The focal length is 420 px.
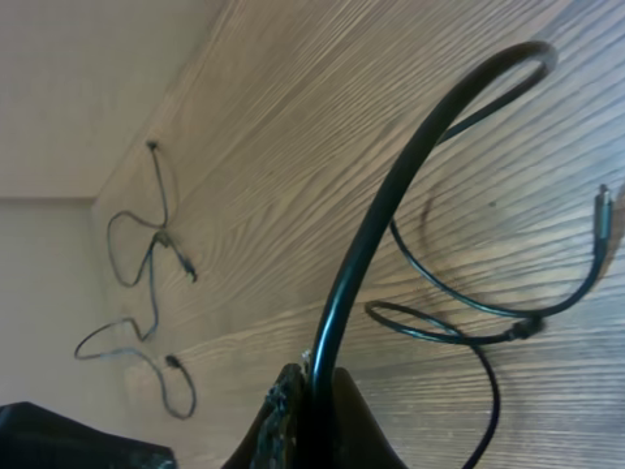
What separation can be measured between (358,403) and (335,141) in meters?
0.34

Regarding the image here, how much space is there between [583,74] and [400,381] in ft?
0.87

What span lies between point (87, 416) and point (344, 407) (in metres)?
0.97

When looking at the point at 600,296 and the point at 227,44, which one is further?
the point at 227,44

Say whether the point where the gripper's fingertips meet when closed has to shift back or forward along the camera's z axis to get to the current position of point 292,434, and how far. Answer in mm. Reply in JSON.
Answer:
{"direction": "back", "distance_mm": 31}

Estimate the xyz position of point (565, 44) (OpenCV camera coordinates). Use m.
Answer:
(0.153, -0.114, 0.247)

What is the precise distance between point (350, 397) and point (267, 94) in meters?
0.43

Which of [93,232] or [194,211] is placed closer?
[194,211]

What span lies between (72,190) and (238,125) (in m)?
0.56

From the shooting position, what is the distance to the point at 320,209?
418mm

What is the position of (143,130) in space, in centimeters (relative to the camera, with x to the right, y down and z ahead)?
(-28.4, -17.5, 72.1)

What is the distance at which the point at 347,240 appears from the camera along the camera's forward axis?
1.298 ft

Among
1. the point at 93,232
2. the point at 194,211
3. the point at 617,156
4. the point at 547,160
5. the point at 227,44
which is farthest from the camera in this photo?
the point at 93,232

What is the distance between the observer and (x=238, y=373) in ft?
1.84

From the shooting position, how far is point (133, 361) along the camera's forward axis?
2.847ft

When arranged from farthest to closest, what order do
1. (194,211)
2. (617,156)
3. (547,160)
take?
(194,211) → (547,160) → (617,156)

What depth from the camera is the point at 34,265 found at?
88.7cm

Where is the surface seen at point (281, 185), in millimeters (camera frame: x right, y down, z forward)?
(-33, -53, 461)

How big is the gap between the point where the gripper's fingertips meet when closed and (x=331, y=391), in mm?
17

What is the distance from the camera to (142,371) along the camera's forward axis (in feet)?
2.74

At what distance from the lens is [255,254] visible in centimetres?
50.8

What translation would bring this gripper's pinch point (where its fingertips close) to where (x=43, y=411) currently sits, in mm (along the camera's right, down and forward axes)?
(-127, 47, 103)

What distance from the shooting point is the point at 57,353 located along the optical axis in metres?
0.86

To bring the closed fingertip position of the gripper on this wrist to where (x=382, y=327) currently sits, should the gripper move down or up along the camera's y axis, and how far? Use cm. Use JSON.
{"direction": "down", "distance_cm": 4.8}

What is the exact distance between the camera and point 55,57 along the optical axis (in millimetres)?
530

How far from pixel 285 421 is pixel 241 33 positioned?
506mm
